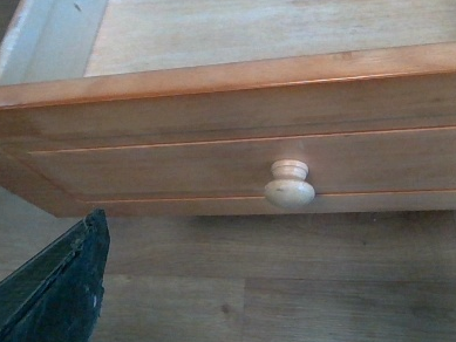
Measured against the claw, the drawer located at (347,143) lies right.
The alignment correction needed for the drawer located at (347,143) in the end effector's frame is 1.3 inches to the right and 1.7 inches down.
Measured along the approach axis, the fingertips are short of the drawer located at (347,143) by 3.8 inches.
